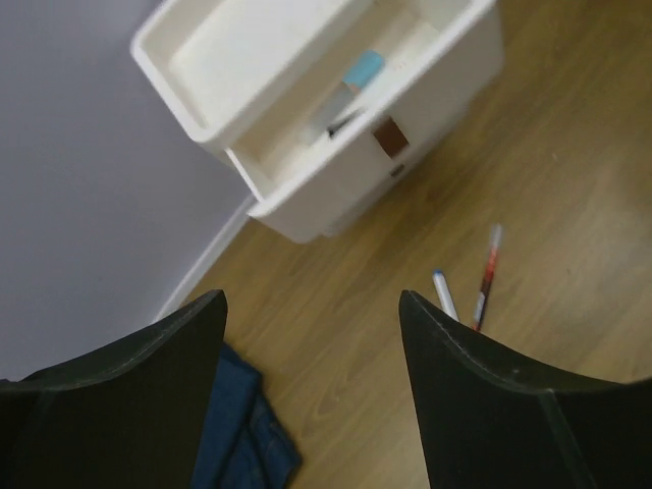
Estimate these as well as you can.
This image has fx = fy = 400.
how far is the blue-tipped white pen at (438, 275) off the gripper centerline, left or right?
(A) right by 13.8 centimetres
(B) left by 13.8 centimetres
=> A
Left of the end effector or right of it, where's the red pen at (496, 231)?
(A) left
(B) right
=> B
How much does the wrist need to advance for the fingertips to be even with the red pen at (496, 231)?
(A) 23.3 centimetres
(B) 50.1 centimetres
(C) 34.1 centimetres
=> A
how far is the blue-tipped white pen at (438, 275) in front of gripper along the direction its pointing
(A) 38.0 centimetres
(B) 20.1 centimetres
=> B
